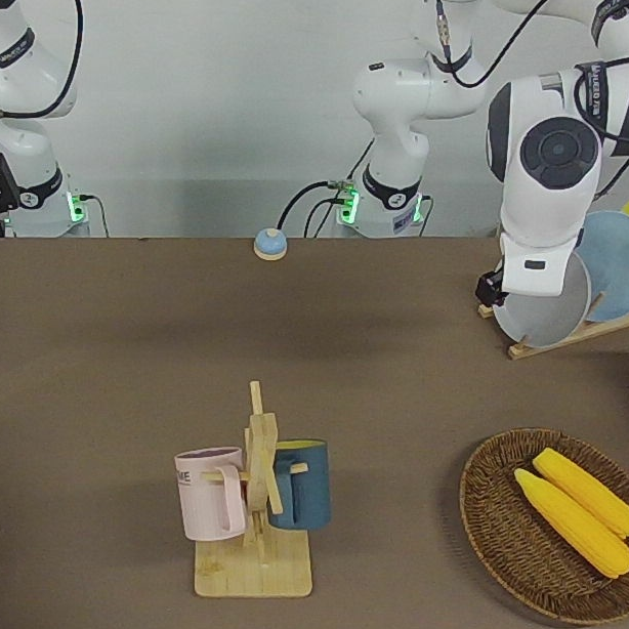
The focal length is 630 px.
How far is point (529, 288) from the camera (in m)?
0.737
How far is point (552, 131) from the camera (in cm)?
61.5
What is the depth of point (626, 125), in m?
0.645
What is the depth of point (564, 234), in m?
0.701
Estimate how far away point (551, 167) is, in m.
0.613
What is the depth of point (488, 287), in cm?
85.0
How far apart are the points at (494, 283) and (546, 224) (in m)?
0.174
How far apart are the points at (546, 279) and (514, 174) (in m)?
0.151
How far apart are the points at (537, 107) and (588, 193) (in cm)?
10.5
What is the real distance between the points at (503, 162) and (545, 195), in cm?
8.1
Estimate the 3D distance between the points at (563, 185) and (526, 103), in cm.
11.1
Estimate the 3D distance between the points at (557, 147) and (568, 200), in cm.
5.4
